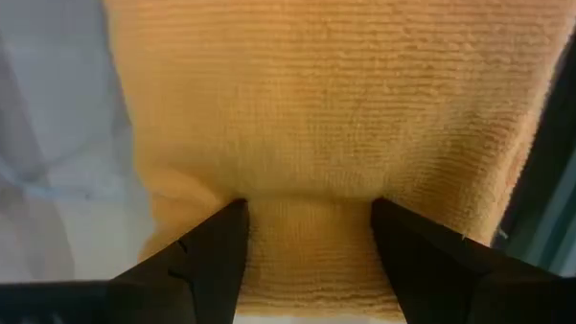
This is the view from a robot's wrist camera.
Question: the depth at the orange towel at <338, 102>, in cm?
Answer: 9.4cm

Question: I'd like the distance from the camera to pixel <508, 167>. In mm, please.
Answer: 99mm

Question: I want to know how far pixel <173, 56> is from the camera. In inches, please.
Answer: 3.7in

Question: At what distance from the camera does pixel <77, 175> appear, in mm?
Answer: 148mm

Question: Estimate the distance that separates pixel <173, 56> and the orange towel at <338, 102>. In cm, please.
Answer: 5.2cm

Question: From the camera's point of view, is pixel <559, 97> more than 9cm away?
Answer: Yes

